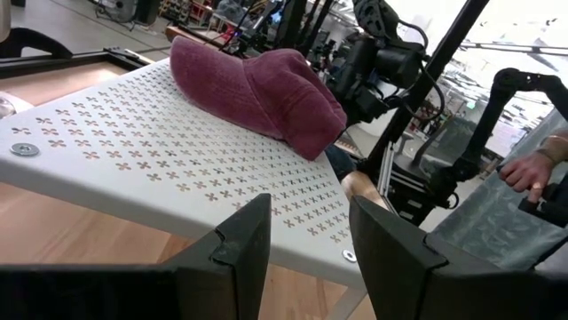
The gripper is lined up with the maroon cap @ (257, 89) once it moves 1.6 inches left and 1.0 inches up.
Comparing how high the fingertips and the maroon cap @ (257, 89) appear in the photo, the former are lower.
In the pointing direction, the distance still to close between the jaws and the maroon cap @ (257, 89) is 7.9 inches.
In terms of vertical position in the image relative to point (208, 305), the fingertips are further up.
